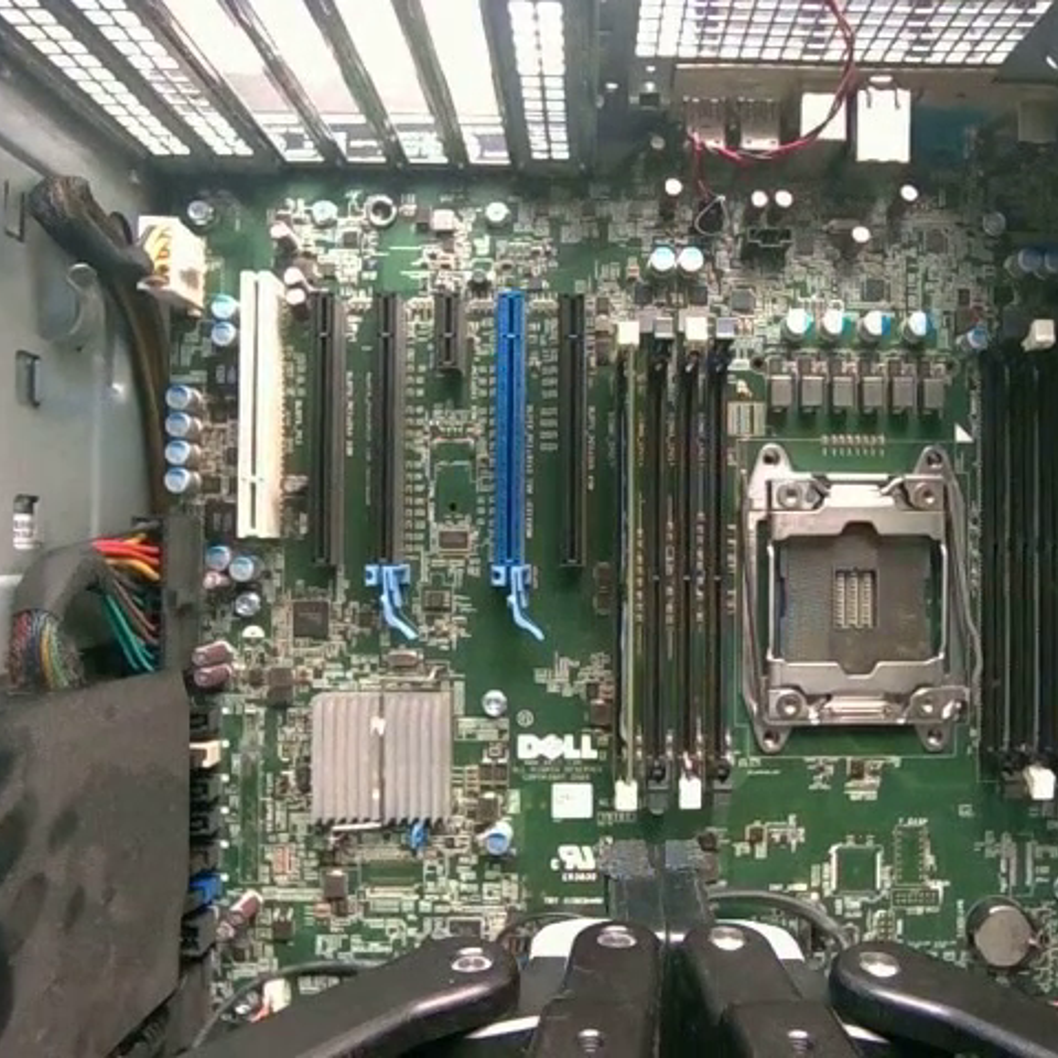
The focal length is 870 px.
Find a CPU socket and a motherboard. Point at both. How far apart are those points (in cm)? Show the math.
CPU socket: at (849, 589), depth ≈ 29.6 cm
Motherboard: at (620, 497), depth ≈ 29.6 cm
Gap in the image plane ≈ 8.4 cm
Depth gap = 29.6 - 29.6 = 0.0 cm
Distance = √(gap in the image plane² + depth gap²) = √(8.4² + 0.0²) = 8.4 cm
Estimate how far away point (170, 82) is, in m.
0.239
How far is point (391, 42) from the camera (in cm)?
22.2
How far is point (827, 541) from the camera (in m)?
0.296
